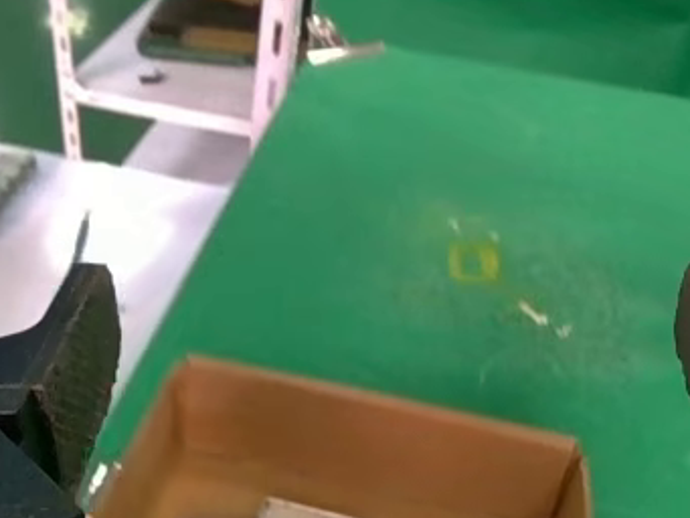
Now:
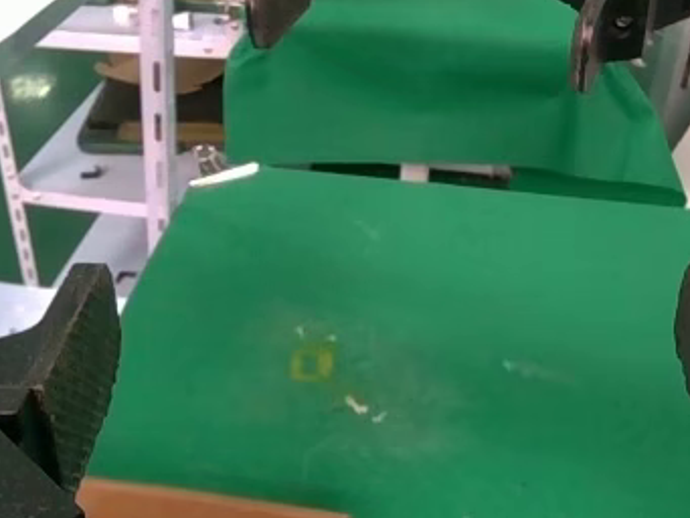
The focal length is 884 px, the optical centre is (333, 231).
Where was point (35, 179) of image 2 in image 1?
[90, 78]
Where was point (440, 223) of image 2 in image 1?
[605, 125]
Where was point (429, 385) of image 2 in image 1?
[621, 299]
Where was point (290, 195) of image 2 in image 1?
[423, 80]
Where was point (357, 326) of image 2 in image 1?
[523, 225]
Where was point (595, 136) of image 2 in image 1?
out of view
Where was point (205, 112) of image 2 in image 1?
hidden
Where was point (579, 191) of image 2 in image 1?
out of view
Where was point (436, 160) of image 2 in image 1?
hidden
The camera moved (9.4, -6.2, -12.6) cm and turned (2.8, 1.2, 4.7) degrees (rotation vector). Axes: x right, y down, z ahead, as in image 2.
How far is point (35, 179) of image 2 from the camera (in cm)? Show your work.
In image 1: (90, 78)
Lens distortion: small
Without the rotation = (90, 78) rotated by (-2.8, -1.2, -4.7) degrees = (62, 142)
Parallax in y = 142 - 179 = -37 px
Pixels from centre = 142 - 231 = -89 px
Depth = (focal length · move down - pixels from centre · move ahead) / parallax = (884 · (-6.2) - (-89) · (-12.6)) / (-37) = (-5480.8 - 1121.4) / (-37) = -6602.2 / (-37) = 178.4 cm
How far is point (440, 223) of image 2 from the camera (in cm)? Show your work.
In image 1: (605, 125)
Lens distortion: small
Without the rotation = (605, 125) rotated by (-2.8, -1.2, -4.7) degrees = (576, 148)
Parallax in x = 576 - 440 = 136 px
Pixels from centre = 576 - 333 = 243 px
Depth = (focal length · move right - pixels from centre · move ahead) / parallax = (884 · 9.4 - 243 · (-12.6)) / 136 = (8309.6 - (-3061.8)) / 136 = 11371.4 / 136 = 83.6 cm
